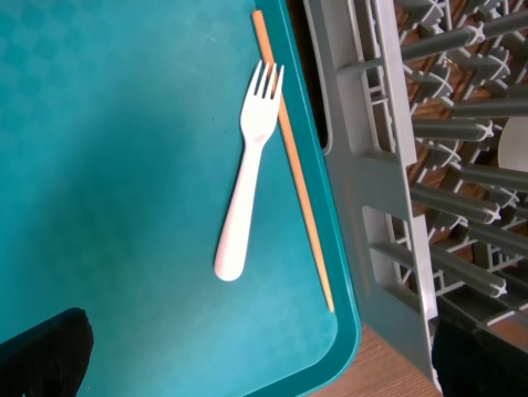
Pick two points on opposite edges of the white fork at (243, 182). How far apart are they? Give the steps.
True size: about 14.9 cm
Opposite edges: (221, 278), (267, 79)
Size in the image = sqrt((267 - 221)^2 + (278 - 79)^2) = 204 px
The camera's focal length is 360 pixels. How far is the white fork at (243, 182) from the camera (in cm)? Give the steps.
Distance = focal length * true size / size in the image = 360 * 14.9 / 204 = 26.3 cm
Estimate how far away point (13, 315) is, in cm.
24.8
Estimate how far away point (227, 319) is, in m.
0.288
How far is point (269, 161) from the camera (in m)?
0.269
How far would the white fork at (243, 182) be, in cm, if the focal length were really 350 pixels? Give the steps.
Distance = focal length * true size / size in the image = 350 * 14.9 / 204 = 25.6 cm
